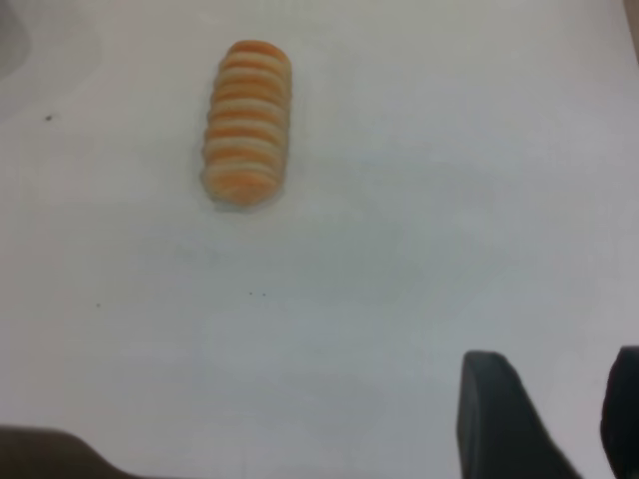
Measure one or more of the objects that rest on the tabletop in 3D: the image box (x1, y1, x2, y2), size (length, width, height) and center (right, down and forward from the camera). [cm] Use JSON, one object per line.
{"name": "brown bread roll", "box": [202, 41, 292, 206], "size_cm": [13.9, 6.1, 4.3], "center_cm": [-5.6, -9.0, 48.2]}

